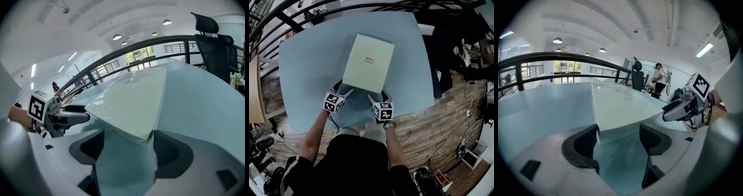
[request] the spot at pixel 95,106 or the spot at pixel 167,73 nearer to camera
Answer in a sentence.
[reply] Pretty sure it's the spot at pixel 95,106.
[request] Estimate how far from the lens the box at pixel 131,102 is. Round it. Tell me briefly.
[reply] 0.12 m or so.
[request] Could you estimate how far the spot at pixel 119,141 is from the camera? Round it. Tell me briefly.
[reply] Roughly 0.14 m from the viewpoint.
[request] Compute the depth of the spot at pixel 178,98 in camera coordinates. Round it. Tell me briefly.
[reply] 0.16 m.
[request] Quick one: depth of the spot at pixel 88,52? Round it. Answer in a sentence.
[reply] It's 4.18 m away.
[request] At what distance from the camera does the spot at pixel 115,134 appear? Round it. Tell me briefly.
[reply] Around 0.16 m.
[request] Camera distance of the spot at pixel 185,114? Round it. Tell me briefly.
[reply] Estimated at 0.12 m.
